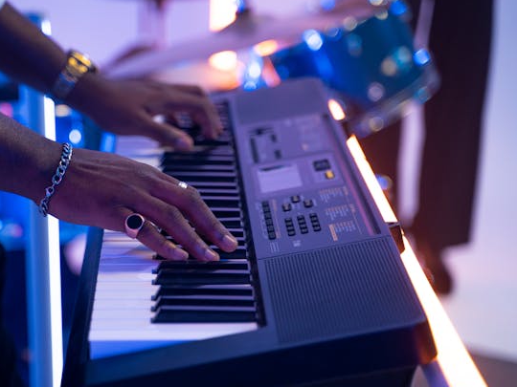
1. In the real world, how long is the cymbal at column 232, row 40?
47 cm
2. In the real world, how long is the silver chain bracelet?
7 cm
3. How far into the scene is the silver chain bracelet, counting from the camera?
99 cm
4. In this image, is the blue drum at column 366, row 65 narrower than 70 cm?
Yes
